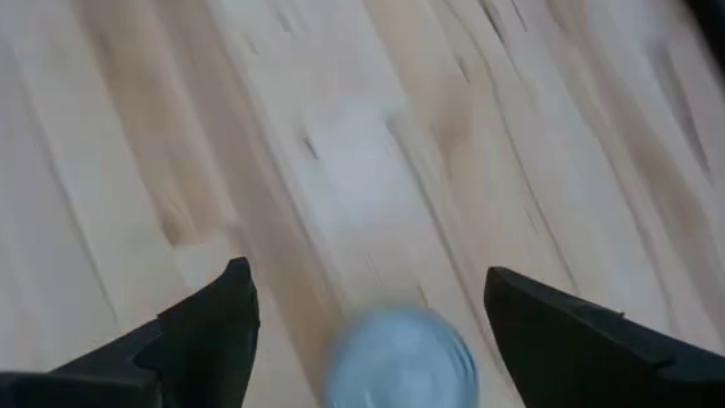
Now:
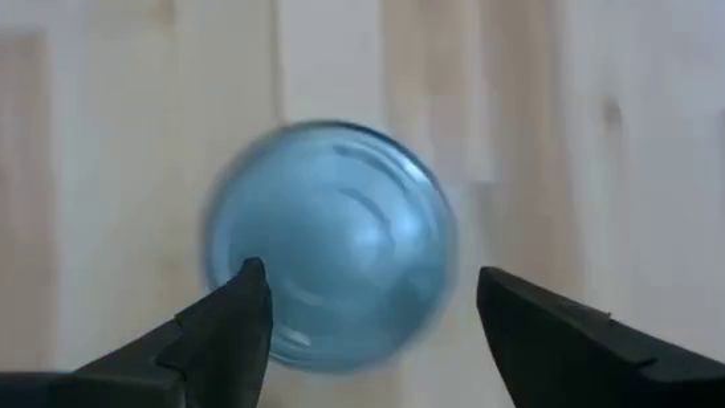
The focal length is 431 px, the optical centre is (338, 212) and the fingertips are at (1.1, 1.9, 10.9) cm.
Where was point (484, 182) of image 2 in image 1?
[236, 225]
